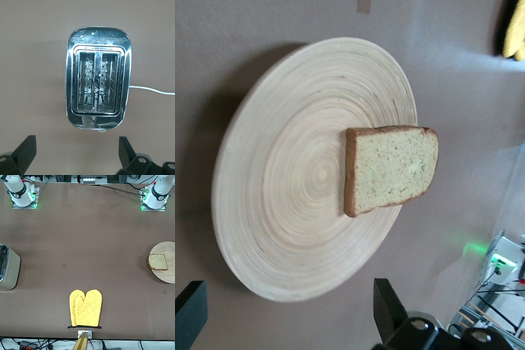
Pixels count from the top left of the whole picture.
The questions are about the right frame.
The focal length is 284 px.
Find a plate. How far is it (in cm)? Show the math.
Position in the image: (285, 189)
Endpoints: (285, 301), (337, 38)
Size in the image = sqrt((337 - 285)^2 + (301 - 38)^2) = 268 px
True size ≈ 28.1 cm
Distance = focal length * true size / size in the image = 284 * 28.1 / 268 = 29.8 cm
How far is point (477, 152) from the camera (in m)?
0.699
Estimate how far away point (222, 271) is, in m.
0.300
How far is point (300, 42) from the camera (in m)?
0.284
